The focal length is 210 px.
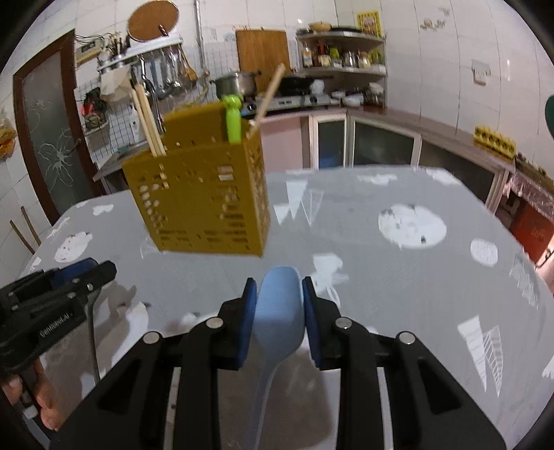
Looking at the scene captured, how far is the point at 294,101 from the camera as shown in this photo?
3.632ft

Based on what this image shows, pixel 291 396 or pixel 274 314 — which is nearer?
pixel 274 314

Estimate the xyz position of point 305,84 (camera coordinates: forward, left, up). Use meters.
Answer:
(1.160, -0.179, 0.931)

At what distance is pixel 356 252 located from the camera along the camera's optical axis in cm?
22.9

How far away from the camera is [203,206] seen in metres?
0.211

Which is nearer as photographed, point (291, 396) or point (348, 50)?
point (291, 396)

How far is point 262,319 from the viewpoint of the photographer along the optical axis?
9.2cm

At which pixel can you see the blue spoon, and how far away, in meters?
(279, 312), 0.094 meters

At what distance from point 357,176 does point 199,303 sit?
32.9cm

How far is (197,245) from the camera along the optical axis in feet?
0.807

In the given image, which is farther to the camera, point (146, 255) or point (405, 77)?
point (405, 77)

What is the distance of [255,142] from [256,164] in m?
0.023

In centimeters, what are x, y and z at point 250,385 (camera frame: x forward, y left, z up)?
(12.9, 2.1, -12.1)

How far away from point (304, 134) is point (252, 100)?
0.387 m

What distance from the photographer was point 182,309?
0.188 metres

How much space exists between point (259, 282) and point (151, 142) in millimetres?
225

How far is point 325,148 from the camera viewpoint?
132.3 centimetres

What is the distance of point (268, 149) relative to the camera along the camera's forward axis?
1165 mm
